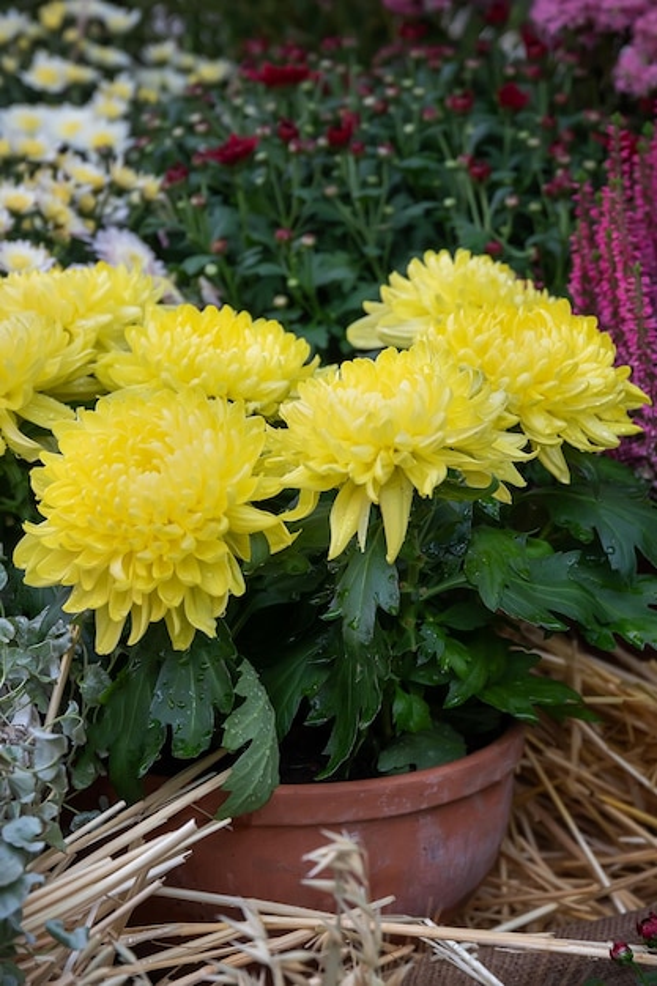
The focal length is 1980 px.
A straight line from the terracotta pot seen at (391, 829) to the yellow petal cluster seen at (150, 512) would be 233 millimeters long.
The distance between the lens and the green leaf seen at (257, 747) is 1001 millimeters.
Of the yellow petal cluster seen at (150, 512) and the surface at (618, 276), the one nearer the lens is the yellow petal cluster seen at (150, 512).
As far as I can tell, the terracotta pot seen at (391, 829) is 1050 millimeters from the camera.
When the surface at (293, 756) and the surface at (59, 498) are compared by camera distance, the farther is the surface at (293, 756).
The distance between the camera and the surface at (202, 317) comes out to 1085 millimeters.
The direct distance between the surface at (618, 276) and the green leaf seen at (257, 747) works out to 411 millimeters.
